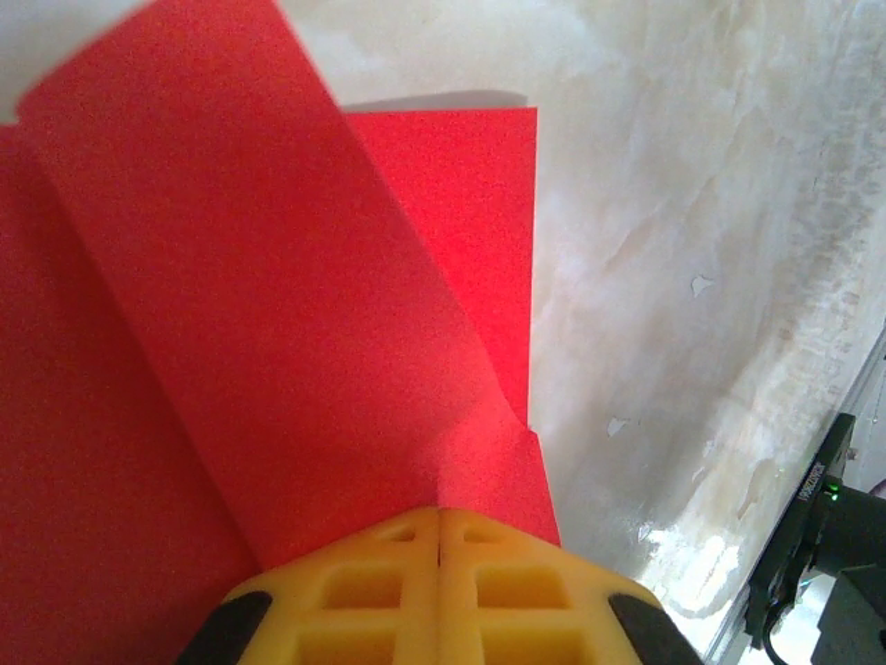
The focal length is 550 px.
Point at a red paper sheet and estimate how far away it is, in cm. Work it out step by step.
Location: (319, 359)
Edge pixels: (159, 378), (417, 236)
Apparent size = √((417 − 159)² + (378 − 236)²) = 294 px
Physical size ≈ 3.6 cm
Depth = focal length × physical size / apparent size = 550 × 3.6 / 294 = 6.7 cm
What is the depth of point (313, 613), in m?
0.061
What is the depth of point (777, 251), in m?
0.206
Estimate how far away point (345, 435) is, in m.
0.073
